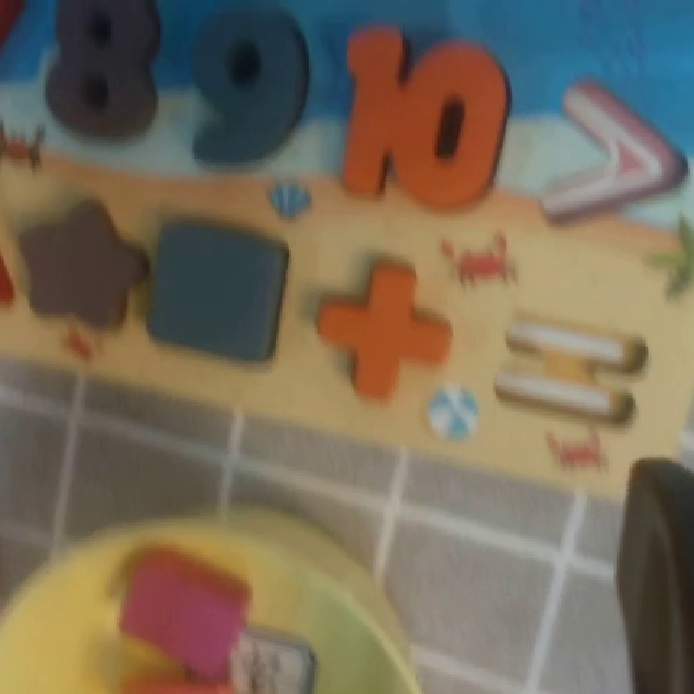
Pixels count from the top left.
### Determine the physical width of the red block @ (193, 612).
Approximately 3.4 centimeters.

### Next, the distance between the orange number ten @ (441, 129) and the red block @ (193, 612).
Approximately 14.8 centimeters.

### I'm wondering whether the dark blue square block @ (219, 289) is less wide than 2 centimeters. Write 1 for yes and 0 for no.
0

